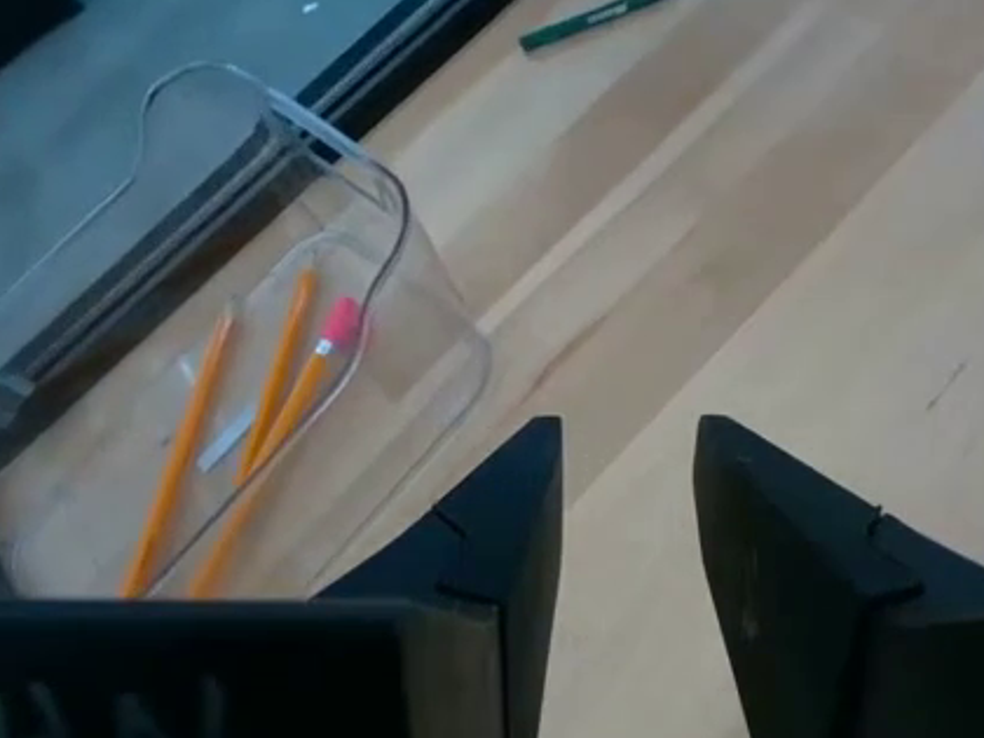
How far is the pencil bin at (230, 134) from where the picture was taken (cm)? The camera is 41.9 centimeters from the pencil bin.
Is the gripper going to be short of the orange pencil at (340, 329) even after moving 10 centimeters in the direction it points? Yes
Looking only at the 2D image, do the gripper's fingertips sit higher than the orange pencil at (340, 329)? No.
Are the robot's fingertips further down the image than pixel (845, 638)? No.
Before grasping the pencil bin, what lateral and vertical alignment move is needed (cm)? 19.2 centimeters left and 1.6 centimeters up in the gripper frame.
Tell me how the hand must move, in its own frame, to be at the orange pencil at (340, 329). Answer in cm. In the end effector's own frame, reaching the orange pencil at (340, 329) takes a move of 11.7 centimeters left, 6.9 centimeters down and 25.2 centimeters forward.
